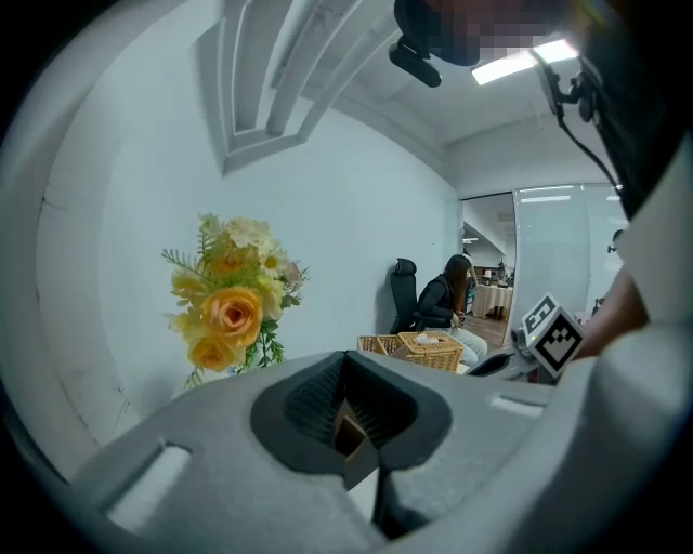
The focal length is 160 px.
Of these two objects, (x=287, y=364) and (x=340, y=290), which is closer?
(x=287, y=364)

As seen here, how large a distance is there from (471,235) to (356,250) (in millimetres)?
2973

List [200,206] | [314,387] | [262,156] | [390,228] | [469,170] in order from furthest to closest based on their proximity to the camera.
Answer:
[469,170] > [390,228] > [262,156] > [200,206] > [314,387]

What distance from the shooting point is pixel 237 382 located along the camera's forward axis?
0.061 m

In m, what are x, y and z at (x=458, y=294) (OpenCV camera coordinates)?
(0.939, 0.176, 1.200)

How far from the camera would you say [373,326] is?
155.7 cm

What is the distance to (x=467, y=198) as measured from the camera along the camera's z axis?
2300 mm

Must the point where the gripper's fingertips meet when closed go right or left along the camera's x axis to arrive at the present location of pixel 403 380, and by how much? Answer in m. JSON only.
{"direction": "right", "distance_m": 0.020}

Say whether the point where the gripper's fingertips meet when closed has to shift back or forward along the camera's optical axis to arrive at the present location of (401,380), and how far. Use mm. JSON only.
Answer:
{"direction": "back", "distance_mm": 42}

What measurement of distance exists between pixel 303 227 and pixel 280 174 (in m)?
0.415

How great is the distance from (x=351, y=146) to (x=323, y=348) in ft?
5.905

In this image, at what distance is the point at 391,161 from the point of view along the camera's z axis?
1547 millimetres

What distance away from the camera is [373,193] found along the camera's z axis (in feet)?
4.723

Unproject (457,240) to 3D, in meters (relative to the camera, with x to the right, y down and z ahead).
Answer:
(1.916, -0.568, 2.462)

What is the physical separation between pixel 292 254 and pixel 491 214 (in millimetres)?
3755

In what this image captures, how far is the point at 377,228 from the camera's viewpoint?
4.895 ft

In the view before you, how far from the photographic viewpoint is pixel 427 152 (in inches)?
75.89

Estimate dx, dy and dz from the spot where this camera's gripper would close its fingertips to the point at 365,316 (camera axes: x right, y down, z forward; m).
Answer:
(0.178, 0.347, 1.386)

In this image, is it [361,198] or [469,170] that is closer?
[361,198]

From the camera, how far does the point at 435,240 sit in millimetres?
2075

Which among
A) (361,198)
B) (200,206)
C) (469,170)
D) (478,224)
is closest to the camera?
(200,206)

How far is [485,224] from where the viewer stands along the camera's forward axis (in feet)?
8.981

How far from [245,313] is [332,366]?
66 mm

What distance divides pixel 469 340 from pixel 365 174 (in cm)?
169.0

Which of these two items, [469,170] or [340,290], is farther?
[469,170]

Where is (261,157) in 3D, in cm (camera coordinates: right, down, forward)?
(-57.7, -80.2, 91.4)

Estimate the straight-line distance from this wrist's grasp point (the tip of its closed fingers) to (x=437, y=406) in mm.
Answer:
68
